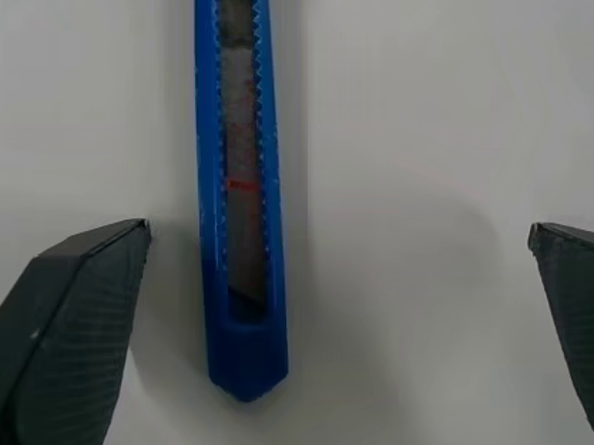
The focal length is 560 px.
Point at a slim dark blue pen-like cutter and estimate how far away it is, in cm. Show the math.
Position in the image: (237, 101)
Opposite edges: (196, 126), (274, 123)
Span in the image = sqrt((274 - 196)^2 + (126 - 123)^2) = 78 px
True span ≈ 1.4 cm
Distance = focal length * true span / span in the image = 560 * 1.4 / 78 = 10.1 cm
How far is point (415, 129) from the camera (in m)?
0.11
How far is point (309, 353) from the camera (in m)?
0.10
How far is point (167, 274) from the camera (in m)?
0.10
